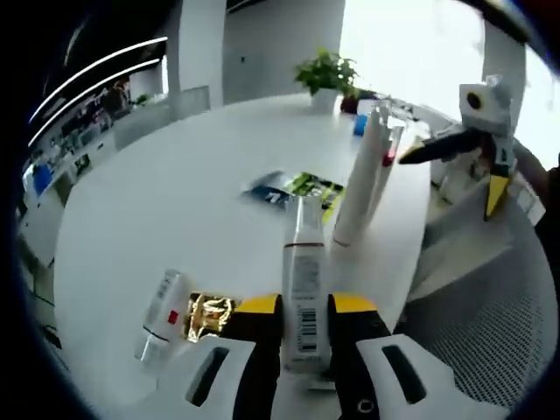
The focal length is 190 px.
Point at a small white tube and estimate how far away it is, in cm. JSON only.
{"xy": [306, 349], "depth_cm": 8.4}
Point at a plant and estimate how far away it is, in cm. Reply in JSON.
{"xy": [327, 72], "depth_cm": 71.3}
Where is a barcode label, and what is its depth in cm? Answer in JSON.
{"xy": [306, 314], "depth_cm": 9.4}
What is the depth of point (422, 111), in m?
1.275
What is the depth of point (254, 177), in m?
0.359
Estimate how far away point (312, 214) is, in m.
0.133
